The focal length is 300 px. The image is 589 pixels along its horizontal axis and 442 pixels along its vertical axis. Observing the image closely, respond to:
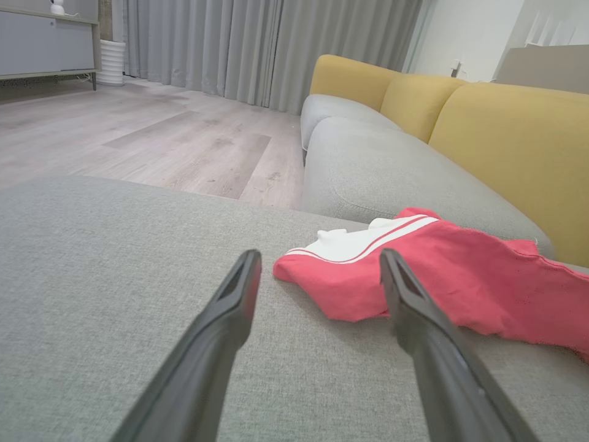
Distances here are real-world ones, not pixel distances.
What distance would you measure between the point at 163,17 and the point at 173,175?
2.814m

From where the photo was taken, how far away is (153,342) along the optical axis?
0.193 metres

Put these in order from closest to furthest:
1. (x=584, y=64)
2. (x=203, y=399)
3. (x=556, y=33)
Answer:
(x=203, y=399) < (x=584, y=64) < (x=556, y=33)

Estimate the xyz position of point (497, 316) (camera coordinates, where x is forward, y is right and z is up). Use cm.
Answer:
(22.0, 16.1, -7.6)

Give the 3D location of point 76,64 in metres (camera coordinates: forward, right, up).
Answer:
(2.251, -1.560, 1.122)

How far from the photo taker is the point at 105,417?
15.3 cm

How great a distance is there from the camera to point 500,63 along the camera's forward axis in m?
1.556

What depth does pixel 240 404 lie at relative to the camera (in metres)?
0.166

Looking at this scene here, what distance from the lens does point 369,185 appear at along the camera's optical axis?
2.126 ft

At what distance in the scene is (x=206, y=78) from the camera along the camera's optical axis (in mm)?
3479

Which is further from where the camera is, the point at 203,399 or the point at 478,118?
the point at 478,118

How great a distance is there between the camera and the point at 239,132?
2.240 metres

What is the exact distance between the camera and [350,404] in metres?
0.174

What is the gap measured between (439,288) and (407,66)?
3.530 meters

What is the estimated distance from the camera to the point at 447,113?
1411mm

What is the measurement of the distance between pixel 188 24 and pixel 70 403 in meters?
3.906

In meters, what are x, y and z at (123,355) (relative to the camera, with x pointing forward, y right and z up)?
(0.183, -0.104, -0.081)

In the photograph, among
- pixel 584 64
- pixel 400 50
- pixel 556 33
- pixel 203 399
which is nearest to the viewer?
pixel 203 399

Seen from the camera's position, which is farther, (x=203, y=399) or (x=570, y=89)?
(x=570, y=89)

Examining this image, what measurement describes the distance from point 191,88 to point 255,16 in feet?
3.388

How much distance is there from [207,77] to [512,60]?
9.824ft

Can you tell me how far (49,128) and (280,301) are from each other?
1889mm

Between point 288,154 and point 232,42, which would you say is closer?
point 288,154
